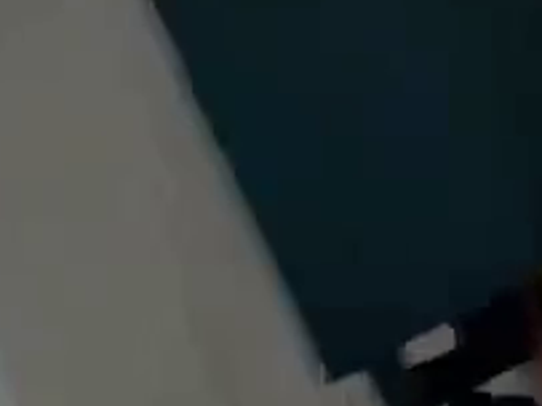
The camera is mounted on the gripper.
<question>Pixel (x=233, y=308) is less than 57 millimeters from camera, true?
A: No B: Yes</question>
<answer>A</answer>
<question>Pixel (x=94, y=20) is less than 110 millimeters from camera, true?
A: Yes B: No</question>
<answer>B</answer>
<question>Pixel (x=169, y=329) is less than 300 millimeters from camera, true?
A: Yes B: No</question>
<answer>A</answer>
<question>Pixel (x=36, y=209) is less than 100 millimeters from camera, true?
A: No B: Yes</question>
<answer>A</answer>
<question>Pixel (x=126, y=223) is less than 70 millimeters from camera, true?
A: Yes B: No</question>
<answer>B</answer>
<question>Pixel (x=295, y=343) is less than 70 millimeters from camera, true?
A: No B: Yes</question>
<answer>A</answer>
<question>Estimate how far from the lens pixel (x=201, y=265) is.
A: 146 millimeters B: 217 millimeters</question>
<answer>A</answer>
